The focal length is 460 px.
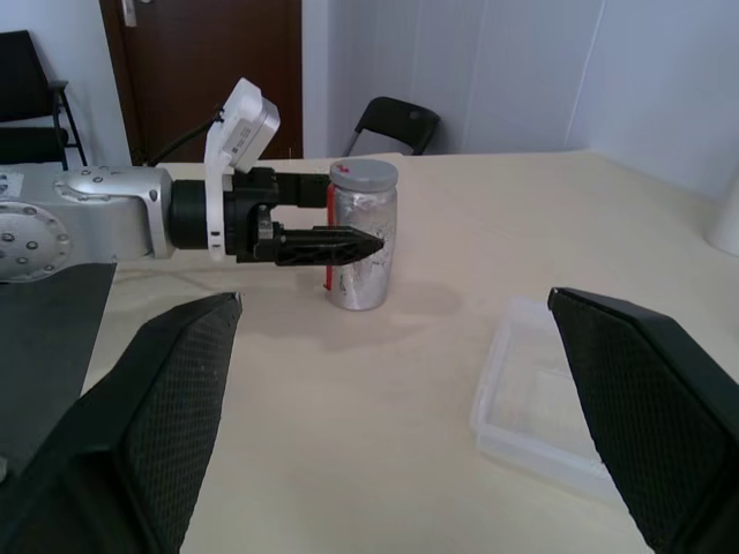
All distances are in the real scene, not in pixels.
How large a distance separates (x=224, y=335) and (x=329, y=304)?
0.275 meters

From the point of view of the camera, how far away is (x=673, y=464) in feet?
0.209

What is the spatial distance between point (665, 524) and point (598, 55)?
958mm

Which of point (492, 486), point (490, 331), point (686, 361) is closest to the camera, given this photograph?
point (686, 361)

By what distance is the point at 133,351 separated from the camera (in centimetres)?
6.8

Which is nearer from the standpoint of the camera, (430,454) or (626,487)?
(626,487)

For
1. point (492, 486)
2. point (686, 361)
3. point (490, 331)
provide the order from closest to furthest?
point (686, 361) < point (492, 486) < point (490, 331)

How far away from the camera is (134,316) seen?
1.098 feet

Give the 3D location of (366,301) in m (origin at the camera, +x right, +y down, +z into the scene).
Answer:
(0.000, 0.020, 0.355)

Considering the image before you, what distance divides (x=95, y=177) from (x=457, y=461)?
257 millimetres

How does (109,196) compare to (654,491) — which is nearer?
(654,491)

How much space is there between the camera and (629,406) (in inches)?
2.89

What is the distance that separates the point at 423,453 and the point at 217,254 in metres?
0.168

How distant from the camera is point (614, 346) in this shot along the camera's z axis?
7.8 cm

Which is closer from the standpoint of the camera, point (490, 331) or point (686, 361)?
point (686, 361)

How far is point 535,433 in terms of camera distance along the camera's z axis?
25.8 cm

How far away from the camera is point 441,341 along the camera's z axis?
0.331 m

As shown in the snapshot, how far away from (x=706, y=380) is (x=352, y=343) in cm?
26.9

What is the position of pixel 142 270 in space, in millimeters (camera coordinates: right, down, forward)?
(-191, -4, 388)

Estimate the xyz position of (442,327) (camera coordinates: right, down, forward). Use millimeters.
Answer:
(58, 39, 346)

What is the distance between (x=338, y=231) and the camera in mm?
301

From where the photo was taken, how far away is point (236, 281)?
0.383m

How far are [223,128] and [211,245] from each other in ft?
0.226
